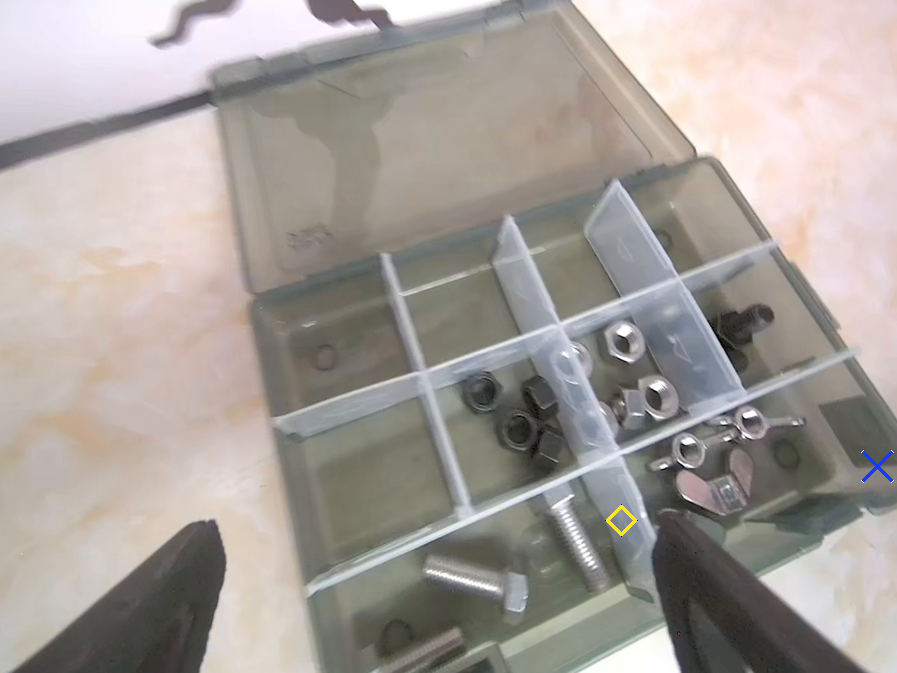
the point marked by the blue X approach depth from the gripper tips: 11.3 centimetres
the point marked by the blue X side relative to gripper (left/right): right
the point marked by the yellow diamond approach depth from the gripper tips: 8.9 centimetres
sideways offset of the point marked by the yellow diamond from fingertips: 9.4 centimetres right
